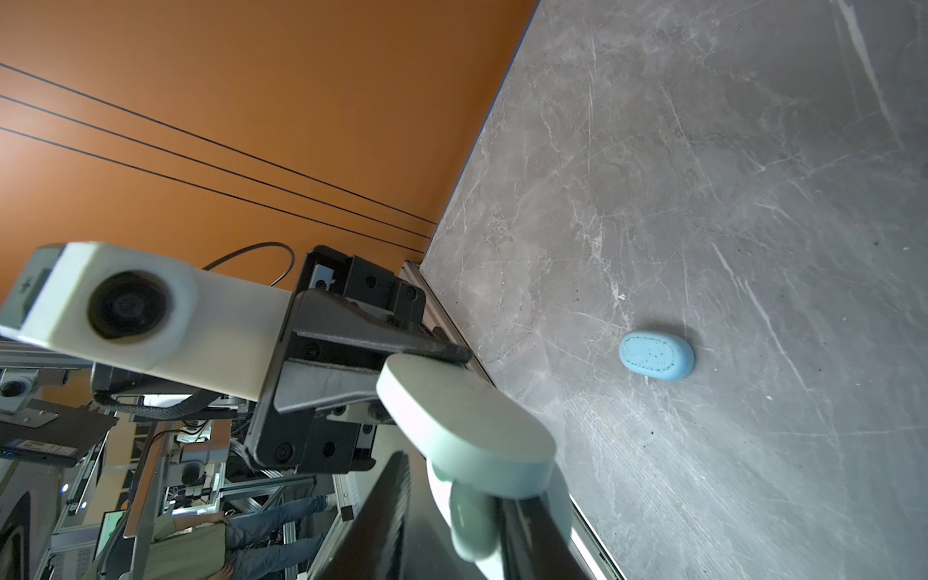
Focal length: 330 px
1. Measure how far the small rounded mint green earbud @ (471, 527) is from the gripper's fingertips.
15 millimeters.
